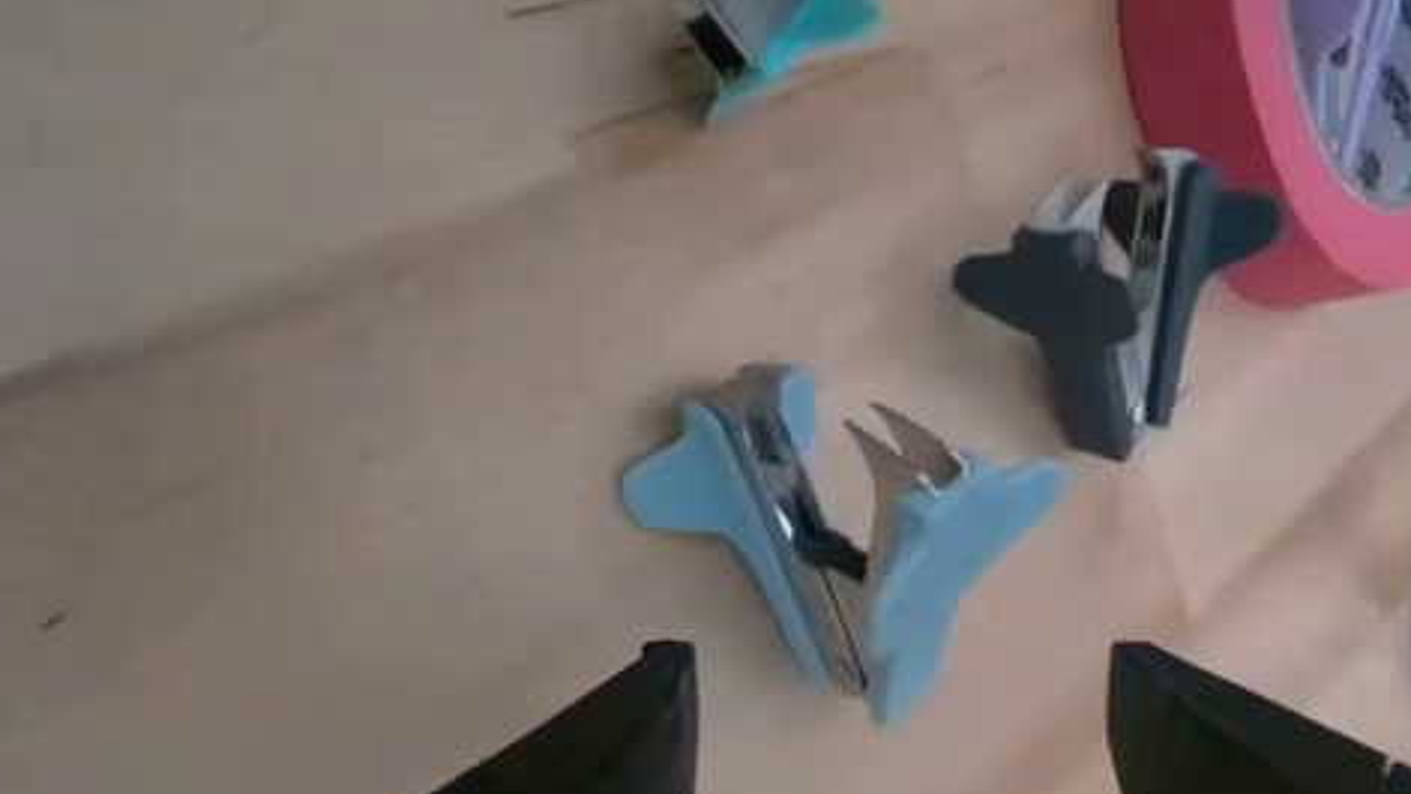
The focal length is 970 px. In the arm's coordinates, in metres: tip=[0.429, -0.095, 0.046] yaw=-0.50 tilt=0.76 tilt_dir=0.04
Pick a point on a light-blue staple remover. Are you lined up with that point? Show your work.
Light-blue staple remover: at (840, 537)
Spot straight below the gripper: (698, 657)
Gap right in the image ~ 0.016 m
Gap up in the image ~ 0.018 m
Image right, in the arm's axes = (cos(yaw), sin(yaw)) = (cos(-0.50), sin(-0.50)) = (0.878, -0.479)
Image up, in the arm's axes = (-sin(yaw), cos(yaw)) = (0.479, 0.878)
Move = gap right * image right + gap up * image up = 0.016 * (0.878, -0.479) + 0.018 * (0.479, 0.878) = (0.023, 0.008) m
Target = tip + move = (0.429, -0.095) + (0.023, 0.008) = (0.452, -0.087) m
Distance to move = sqrt(0.023**2 + 0.008**2) = 0.024 m
Lined up (within 0.02 m)? 0.024 >= 0.02, so no
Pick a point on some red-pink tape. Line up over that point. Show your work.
Red-pink tape: at (1298, 133)
Spot straight below the gripper: (698, 657)
Gap right in the image ~ 0.120 m
Gap up in the image ~ 0.100 m
Image right, in the arm's axes = (cos(yaw), sin(yaw)) = (cos(-0.50), sin(-0.50)) = (0.878, -0.479)
Image up, in the arm's axes = (-sin(yaw), cos(yaw)) = (0.479, 0.878)
Move = gap right * image right + gap up * image up = 0.120 * (0.878, -0.479) + 0.100 * (0.479, 0.878) = (0.153, 0.030) m
Target = tip + move = (0.429, -0.095) + (0.153, 0.030) = (0.582, -0.065) m
Distance to move = sqrt(0.153**2 + 0.030**2) = 0.156 m
Lined up before the move (within 0.02 m)? 0.156 >= 0.02, so no
